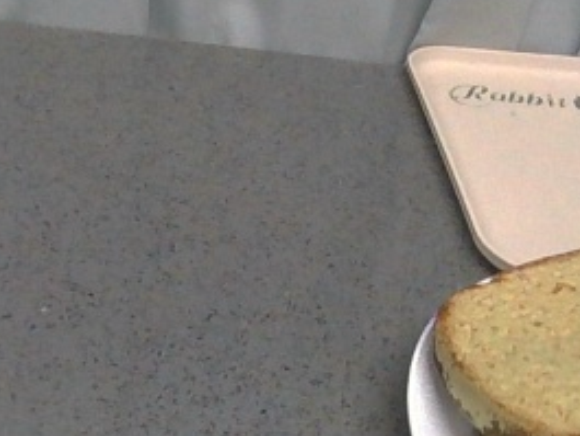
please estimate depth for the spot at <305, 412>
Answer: approx. 39.4 cm
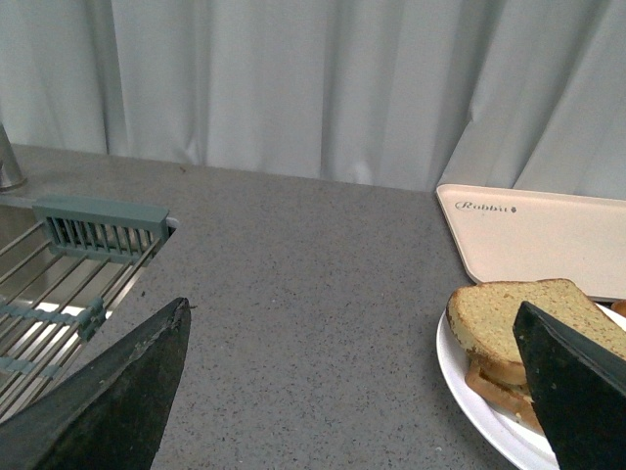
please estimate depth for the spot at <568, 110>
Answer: approx. 57.7 cm
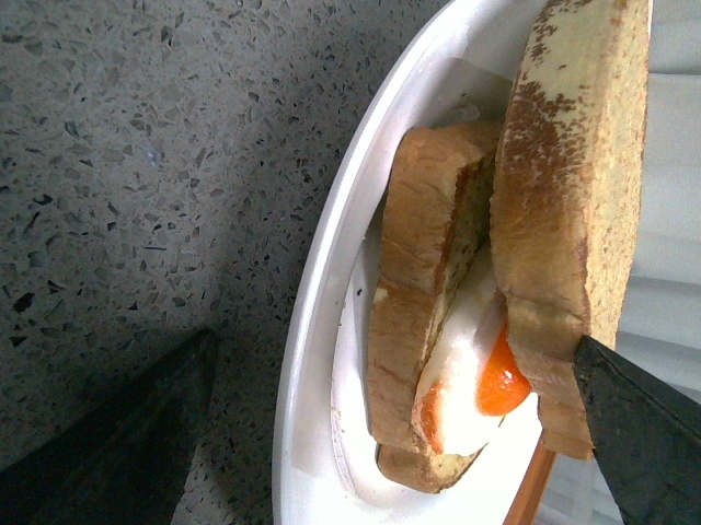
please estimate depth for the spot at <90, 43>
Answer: approx. 7.1 cm
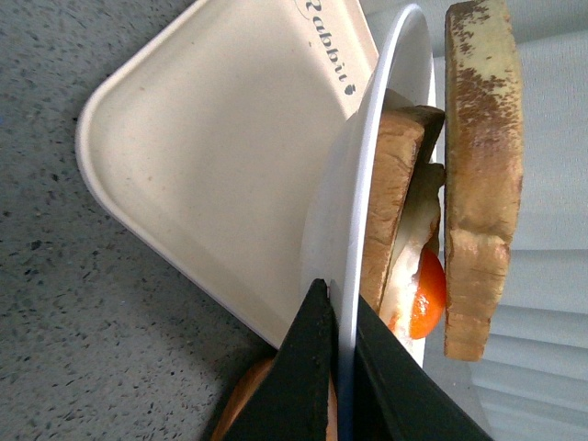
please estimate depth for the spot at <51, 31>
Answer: approx. 13.0 cm
